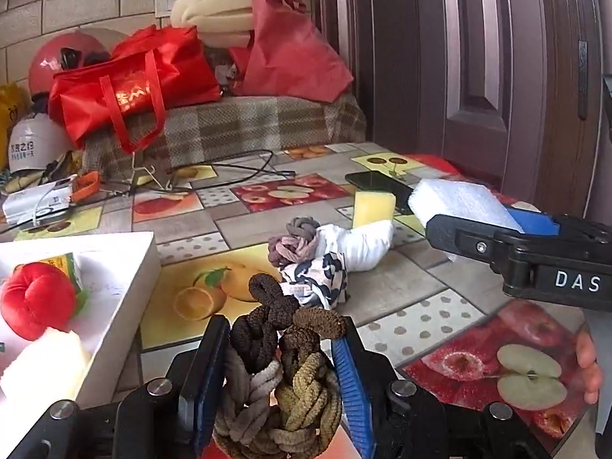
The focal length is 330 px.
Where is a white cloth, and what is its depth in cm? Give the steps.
Location: (363, 245)
Edge pixels: (353, 229), (356, 271)
Apparent size = sqrt((356 - 353)^2 + (271 - 229)^2) = 42 px
Physical size ≈ 3.7 cm
Distance from the camera = focal length * physical size / apparent size = 330 * 3.7 / 42 = 29.1 cm
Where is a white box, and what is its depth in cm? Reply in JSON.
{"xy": [119, 267], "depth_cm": 30.7}
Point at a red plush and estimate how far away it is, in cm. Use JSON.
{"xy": [38, 299], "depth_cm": 20.1}
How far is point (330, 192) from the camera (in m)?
0.505
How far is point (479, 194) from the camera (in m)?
0.195
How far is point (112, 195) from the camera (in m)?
0.545
